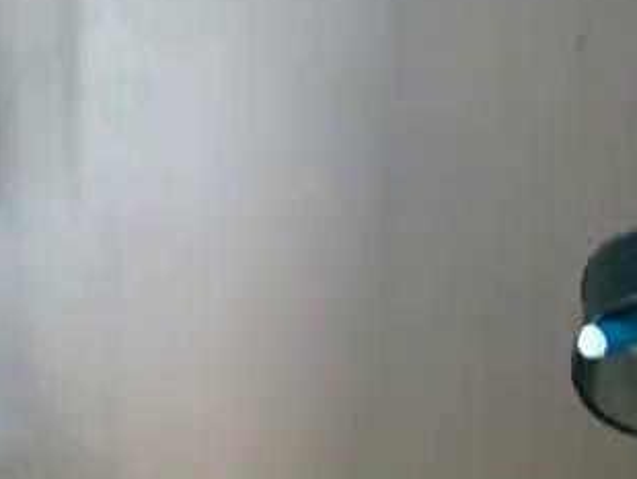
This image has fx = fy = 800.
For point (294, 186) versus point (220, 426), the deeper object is point (220, 426).
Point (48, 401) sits 68.0 cm from the camera.
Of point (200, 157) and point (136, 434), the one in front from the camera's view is point (200, 157).
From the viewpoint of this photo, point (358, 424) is 59.0 cm away.
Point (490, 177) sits 48.8 cm from the camera.
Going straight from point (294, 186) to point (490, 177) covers 12.8 cm.
